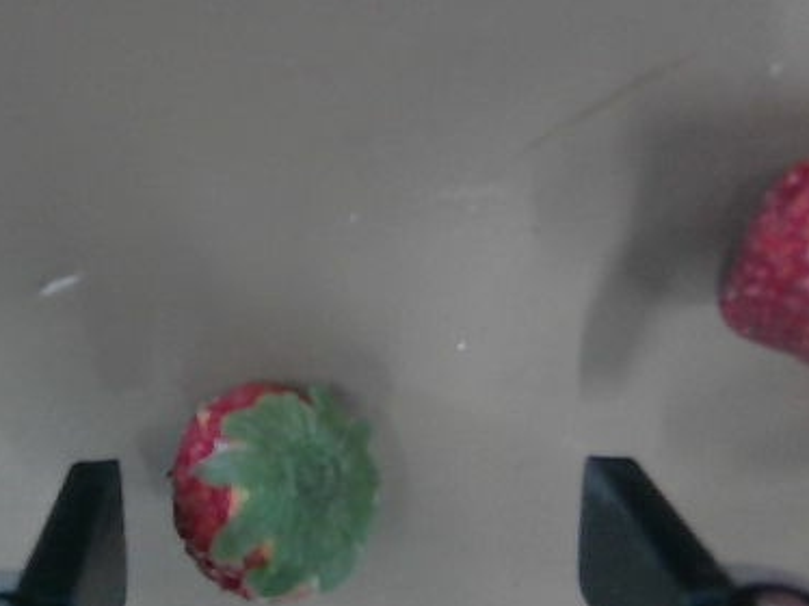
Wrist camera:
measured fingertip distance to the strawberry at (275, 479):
0.9 in
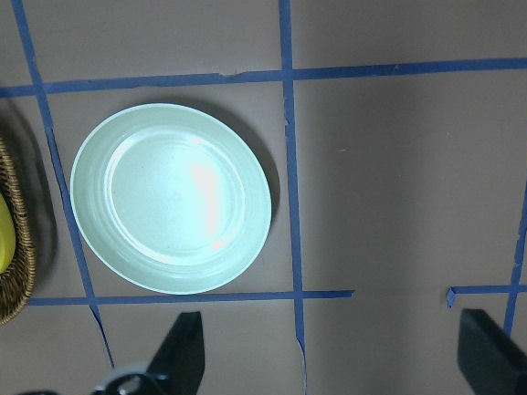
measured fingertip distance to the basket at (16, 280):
17.2 in
